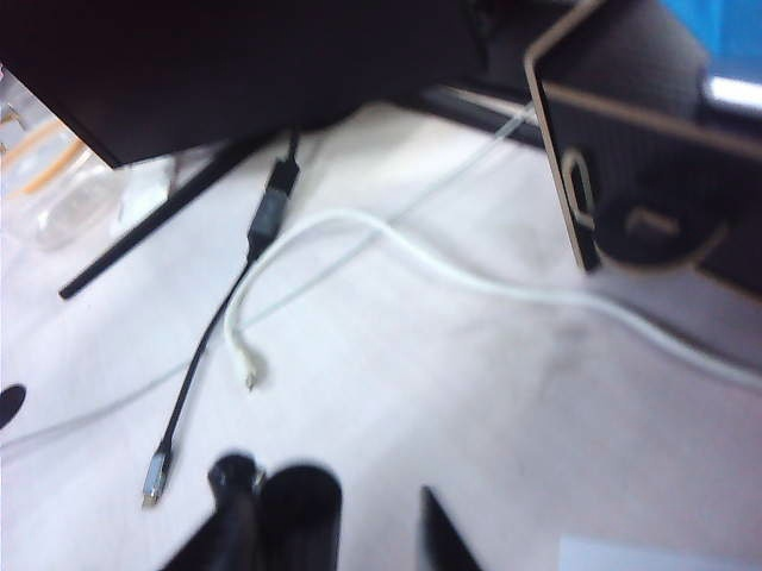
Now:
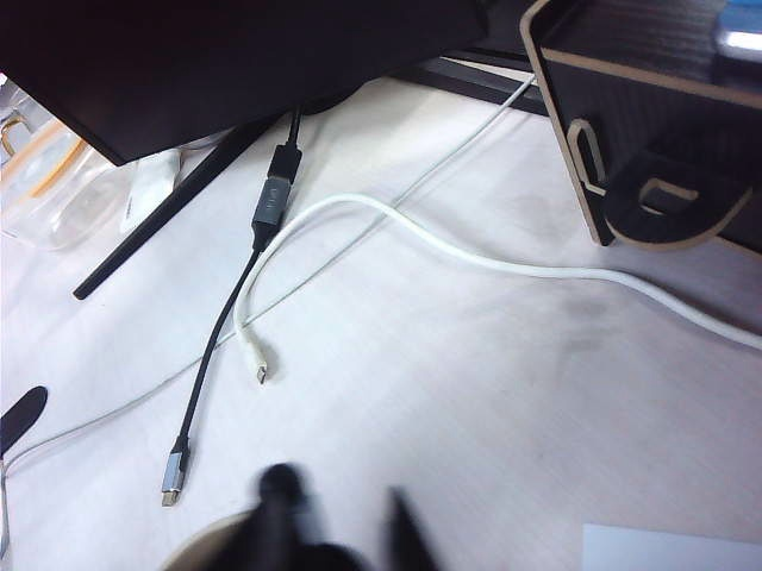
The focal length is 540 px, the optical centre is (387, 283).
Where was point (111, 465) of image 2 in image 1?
[90, 466]
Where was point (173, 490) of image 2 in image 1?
[153, 494]
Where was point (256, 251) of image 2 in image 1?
[249, 261]
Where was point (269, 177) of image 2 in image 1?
[267, 190]
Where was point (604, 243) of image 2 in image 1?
[588, 270]
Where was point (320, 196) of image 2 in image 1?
[316, 211]
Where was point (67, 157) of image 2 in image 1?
[60, 158]
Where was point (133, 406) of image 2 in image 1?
[116, 408]
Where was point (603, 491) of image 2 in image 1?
[580, 506]
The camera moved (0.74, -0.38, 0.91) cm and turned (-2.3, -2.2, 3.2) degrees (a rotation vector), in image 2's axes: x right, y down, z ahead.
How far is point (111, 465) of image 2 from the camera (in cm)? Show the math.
Same point in image 1: (90, 466)
Lens distortion: small
With the camera's turn undone = (90, 466) rotated by (2.3, 2.2, -3.2) degrees = (130, 454)
Parallax in x = 130 - 111 = 19 px
Pixels from centre = 130 - 387 = -257 px
Depth = (focal length * move right - pixels from centre * move ahead) / parallax = (540 * 0.74 - (-257) * 0.91) / 19 = (399.6 - (-233.87)) / 19 = 633.47 / 19 = 33.3 cm
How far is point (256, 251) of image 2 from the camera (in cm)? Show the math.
Same point in image 1: (249, 261)
Lens distortion: small
With the camera's turn undone = (249, 261) rotated by (2.3, 2.2, -3.2) degrees = (269, 247)
Parallax in x = 269 - 256 = 13 px
Pixels from centre = 269 - 387 = -118 px
Depth = (focal length * move right - pixels from centre * move ahead) / parallax = (540 * 0.74 - (-118) * 0.91) / 13 = (399.6 - (-107.38)) / 13 = 506.98 / 13 = 39.0 cm
